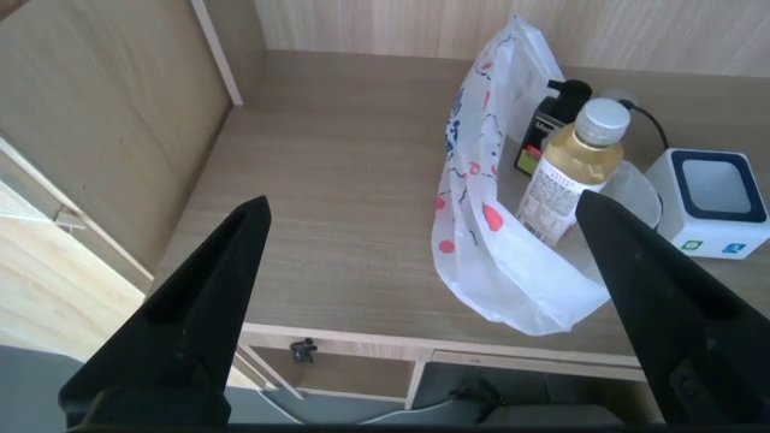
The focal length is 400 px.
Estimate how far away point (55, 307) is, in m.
0.595
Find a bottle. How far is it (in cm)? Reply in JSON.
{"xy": [581, 160], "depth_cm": 34.7}
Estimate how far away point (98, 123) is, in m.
0.369
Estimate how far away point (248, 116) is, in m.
0.576
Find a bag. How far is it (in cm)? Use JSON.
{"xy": [514, 280], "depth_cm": 38.0}
